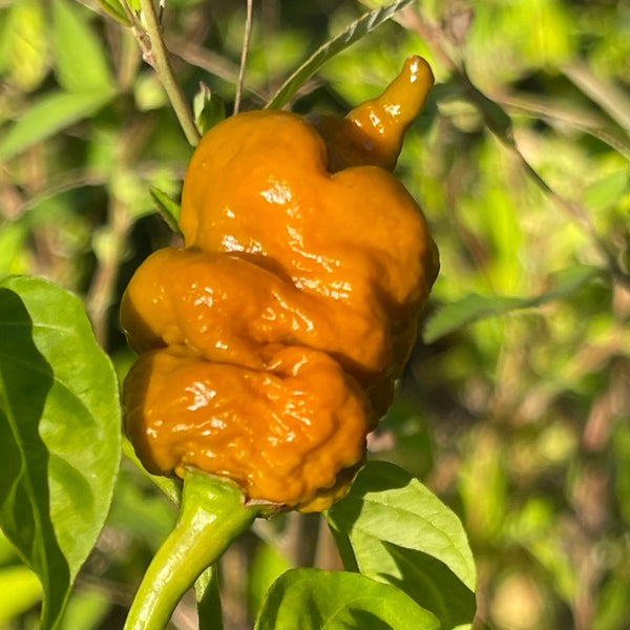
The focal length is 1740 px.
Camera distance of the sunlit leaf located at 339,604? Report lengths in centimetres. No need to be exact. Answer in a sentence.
The sunlit leaf located at 339,604 has a depth from the camera of 23cm.
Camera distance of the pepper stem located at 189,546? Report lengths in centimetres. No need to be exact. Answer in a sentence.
The pepper stem located at 189,546 has a depth from the camera of 22cm.
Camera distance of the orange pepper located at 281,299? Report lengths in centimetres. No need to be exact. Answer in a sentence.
The orange pepper located at 281,299 has a depth from the camera of 23cm.
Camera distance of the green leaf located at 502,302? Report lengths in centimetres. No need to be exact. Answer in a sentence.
The green leaf located at 502,302 has a depth from the camera of 31cm.
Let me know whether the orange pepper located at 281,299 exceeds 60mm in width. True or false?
false
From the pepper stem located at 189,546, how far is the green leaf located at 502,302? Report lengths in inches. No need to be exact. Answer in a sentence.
The Euclidean distance from the pepper stem located at 189,546 to the green leaf located at 502,302 measures 4in.
